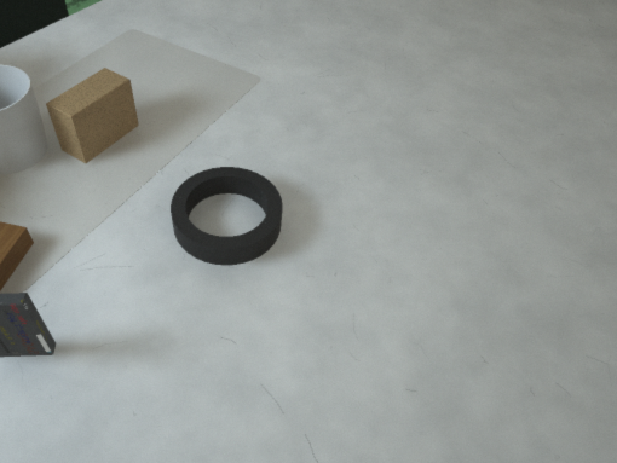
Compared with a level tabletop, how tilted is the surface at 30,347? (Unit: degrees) About 90°.
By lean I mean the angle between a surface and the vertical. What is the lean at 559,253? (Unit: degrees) About 90°.
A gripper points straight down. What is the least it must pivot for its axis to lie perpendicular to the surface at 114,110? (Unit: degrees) About 90°.
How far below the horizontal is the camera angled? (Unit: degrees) About 49°.
